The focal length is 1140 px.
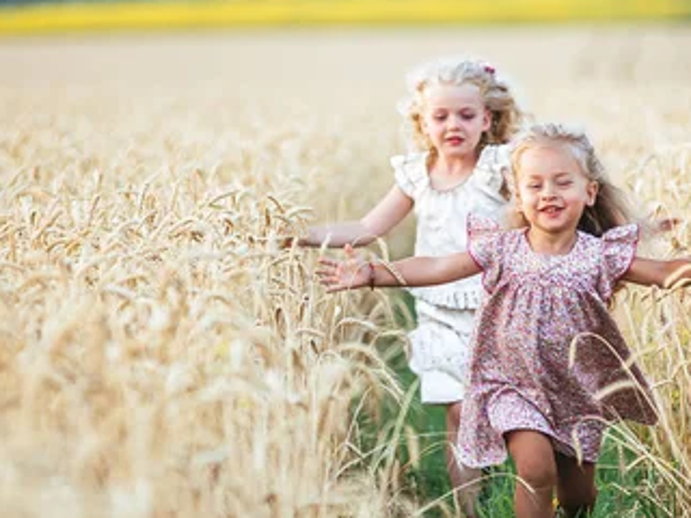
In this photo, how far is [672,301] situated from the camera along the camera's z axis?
466 centimetres

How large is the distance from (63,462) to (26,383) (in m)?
0.19

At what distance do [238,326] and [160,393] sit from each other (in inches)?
16.2

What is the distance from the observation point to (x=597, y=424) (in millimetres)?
3935

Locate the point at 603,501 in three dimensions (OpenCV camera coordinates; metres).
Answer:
(1.02, 0.96, 4.44)

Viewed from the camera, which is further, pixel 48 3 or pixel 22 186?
pixel 48 3

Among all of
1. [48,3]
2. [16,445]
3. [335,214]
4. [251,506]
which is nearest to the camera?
[16,445]

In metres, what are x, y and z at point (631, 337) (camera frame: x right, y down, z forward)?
(1.33, 0.37, 5.25)

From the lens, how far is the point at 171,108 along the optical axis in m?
13.6

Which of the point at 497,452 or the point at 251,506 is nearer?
the point at 251,506

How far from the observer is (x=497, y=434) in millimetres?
3976

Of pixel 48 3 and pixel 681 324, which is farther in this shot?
pixel 48 3

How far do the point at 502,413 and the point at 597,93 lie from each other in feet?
37.3

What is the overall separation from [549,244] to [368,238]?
3.16 ft

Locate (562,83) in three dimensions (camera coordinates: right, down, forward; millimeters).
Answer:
(3981, -3228, 20792)

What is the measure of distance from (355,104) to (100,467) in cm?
1270

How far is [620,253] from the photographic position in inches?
152

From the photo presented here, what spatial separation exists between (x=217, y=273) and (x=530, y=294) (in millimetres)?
1109

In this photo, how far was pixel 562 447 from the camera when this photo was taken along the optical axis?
3.91 metres

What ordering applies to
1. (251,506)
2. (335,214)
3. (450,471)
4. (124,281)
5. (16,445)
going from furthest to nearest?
(335,214) > (450,471) > (124,281) > (251,506) > (16,445)

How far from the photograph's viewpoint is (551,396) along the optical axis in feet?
12.8

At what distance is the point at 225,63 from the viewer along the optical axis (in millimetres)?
39294

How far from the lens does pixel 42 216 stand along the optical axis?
4.19 m
